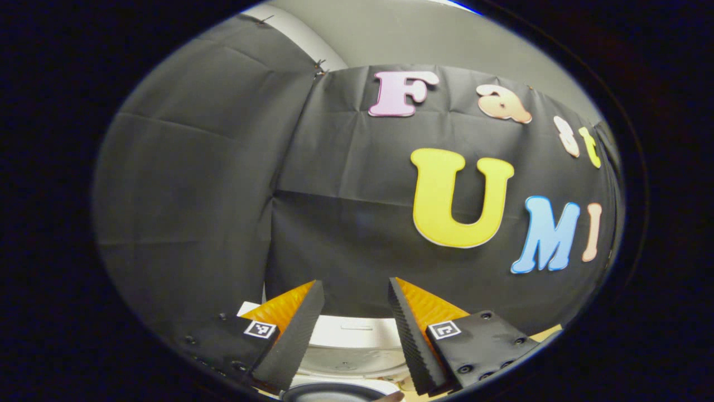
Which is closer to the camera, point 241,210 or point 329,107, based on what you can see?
point 241,210

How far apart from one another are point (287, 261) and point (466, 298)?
0.722 m

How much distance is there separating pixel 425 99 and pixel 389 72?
0.324 m

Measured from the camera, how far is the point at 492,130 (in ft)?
1.589

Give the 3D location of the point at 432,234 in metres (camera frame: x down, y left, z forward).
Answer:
(0.106, -0.235, 0.522)

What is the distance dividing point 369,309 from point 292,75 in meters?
1.279

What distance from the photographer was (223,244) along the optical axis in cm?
50.5

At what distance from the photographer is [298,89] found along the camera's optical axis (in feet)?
2.376

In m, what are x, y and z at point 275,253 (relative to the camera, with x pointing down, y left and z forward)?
(0.247, 0.365, 0.702)

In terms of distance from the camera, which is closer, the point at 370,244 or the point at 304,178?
the point at 370,244

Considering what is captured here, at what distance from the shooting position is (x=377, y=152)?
2.084 feet

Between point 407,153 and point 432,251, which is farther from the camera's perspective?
point 407,153

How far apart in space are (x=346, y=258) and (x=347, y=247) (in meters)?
0.047

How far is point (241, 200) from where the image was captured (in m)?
0.574

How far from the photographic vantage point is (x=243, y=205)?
0.585 meters

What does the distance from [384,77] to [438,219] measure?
836 mm

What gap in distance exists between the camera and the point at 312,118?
780 millimetres

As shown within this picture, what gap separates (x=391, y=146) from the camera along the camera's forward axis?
62.0cm

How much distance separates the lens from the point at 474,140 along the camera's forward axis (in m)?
0.510

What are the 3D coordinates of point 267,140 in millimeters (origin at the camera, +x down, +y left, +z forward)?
(-311, 385, 645)

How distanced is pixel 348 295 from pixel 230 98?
965mm
